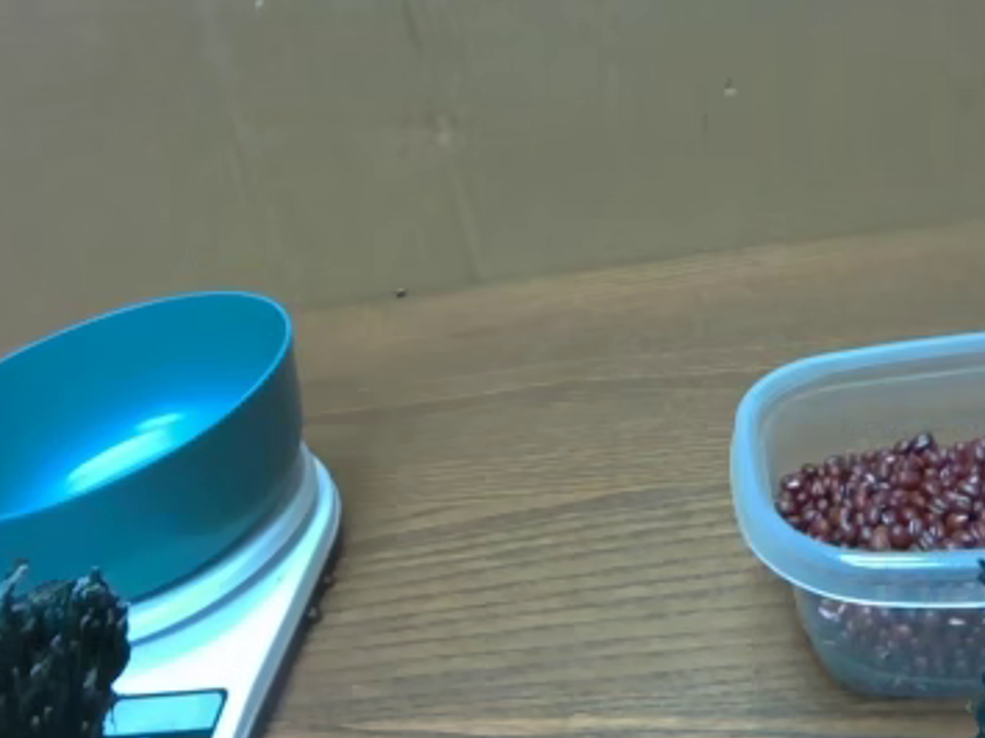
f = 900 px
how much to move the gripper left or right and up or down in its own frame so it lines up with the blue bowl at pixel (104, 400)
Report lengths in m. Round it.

0.23 m to the left, then 0.15 m down.

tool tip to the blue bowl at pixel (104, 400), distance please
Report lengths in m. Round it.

About 0.41 m.

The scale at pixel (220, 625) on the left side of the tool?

Yes.

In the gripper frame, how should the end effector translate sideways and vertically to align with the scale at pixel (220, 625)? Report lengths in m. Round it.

0.13 m to the left, then 0.19 m down.

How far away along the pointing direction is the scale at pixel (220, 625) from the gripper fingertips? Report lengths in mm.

About 188 mm.

